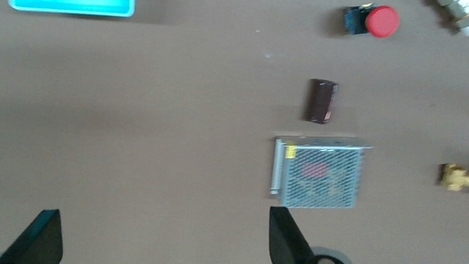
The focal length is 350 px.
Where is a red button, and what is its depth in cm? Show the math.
Location: (382, 22)
Endpoints: (371, 33), (395, 9)
Size in pixels = √((395 − 371)² + (33 − 9)²) = 34 px
True size ≈ 3.9 cm
Distance from the camera = focal length × true size ÷ size in pixels = 350 × 3.9 ÷ 34 = 40.1 cm
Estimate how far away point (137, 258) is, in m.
0.58
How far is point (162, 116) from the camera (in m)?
0.52
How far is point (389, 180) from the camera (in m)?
0.56
